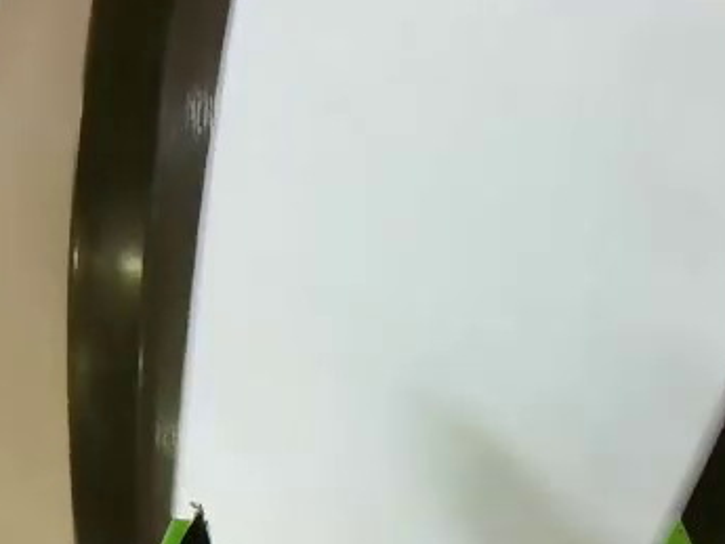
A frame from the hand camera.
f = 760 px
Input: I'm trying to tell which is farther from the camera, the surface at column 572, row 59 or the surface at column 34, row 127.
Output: The surface at column 34, row 127.
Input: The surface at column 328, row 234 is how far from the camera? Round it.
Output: 25 cm.
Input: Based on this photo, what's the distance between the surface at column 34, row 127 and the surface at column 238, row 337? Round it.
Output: 17 cm.
